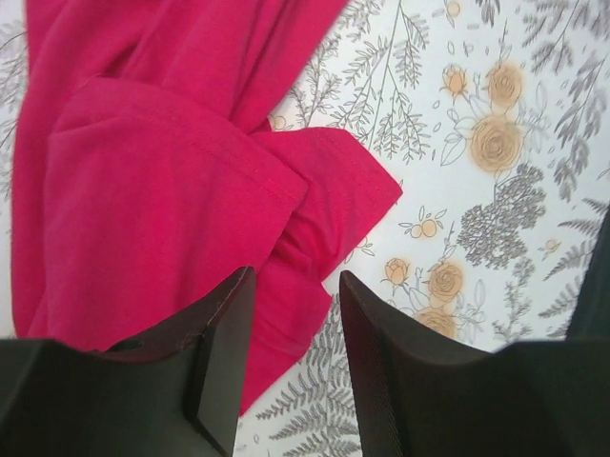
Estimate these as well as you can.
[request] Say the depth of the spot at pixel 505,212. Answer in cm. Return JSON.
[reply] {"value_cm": 27.6}
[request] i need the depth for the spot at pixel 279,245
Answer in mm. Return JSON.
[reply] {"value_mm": 238}
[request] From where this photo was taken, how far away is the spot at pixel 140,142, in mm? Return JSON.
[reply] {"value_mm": 190}
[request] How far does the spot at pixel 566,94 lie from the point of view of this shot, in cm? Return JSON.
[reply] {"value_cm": 27.2}
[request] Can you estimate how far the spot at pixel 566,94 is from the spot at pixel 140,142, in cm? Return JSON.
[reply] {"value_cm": 29.6}
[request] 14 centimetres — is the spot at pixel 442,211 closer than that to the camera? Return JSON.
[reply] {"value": false}
